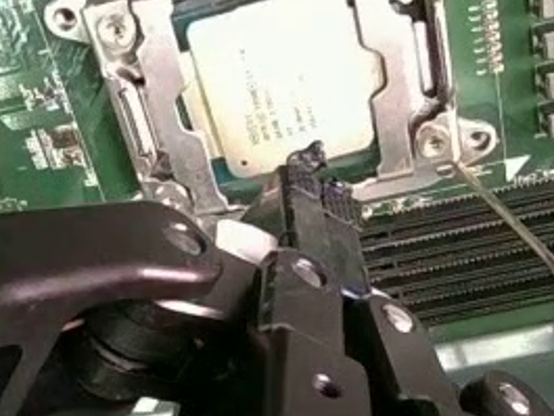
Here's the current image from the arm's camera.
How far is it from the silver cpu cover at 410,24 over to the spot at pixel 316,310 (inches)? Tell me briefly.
I'd say 4.2 inches.

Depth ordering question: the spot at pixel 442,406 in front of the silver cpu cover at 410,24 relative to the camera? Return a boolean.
true

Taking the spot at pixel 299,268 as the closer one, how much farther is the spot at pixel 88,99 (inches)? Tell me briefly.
3.5 inches, approximately.

